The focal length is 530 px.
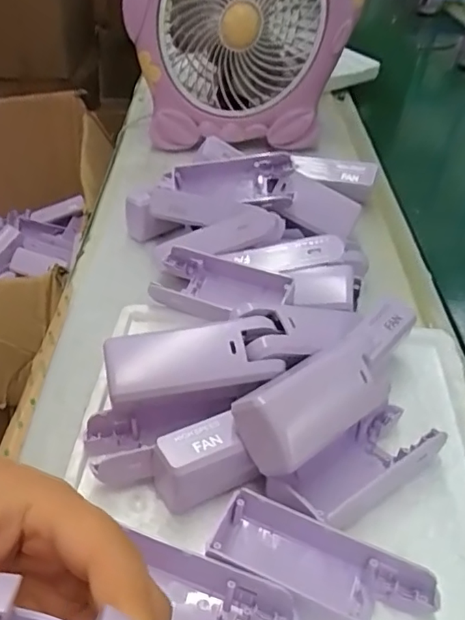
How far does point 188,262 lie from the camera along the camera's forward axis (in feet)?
1.469

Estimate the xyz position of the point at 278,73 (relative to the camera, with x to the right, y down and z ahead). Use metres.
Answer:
(0.045, -0.275, 0.729)

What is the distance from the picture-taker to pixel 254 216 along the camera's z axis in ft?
1.516

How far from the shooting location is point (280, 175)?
1.737ft

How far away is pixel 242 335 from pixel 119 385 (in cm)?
8.1

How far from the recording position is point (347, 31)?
0.714m

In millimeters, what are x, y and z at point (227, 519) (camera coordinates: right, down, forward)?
(-3, 120, 290)

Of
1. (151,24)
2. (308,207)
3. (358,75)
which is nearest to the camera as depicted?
(308,207)

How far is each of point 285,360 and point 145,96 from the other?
2.244 feet

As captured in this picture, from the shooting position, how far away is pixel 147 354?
1.045 ft

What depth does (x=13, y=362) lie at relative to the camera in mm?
521

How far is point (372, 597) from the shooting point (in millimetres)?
267

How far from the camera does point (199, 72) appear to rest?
78.0 centimetres

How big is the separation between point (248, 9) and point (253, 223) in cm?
32.1

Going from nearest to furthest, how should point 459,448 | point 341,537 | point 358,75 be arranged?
1. point 341,537
2. point 459,448
3. point 358,75

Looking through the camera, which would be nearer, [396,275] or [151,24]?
[396,275]

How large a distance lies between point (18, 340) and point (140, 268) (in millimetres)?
146

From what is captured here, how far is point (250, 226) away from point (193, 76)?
41.6cm

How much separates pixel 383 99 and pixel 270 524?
84.3 centimetres

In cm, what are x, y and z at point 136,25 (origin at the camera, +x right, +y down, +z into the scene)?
(-12.5, -33.1, 70.2)

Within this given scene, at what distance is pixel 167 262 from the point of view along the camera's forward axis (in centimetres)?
45.2
